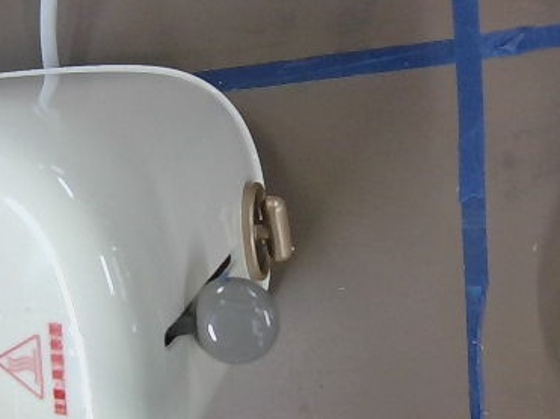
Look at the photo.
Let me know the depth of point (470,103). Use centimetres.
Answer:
Approximately 29.3 centimetres.
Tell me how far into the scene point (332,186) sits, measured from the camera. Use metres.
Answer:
Looks like 0.310 metres.
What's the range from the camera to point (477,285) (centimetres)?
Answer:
The camera is 31.1 centimetres from point (477,285).
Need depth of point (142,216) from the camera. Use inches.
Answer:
That's 7.3 inches.
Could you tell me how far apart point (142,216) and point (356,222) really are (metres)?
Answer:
It's about 0.146 metres.
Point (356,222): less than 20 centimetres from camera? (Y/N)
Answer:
N
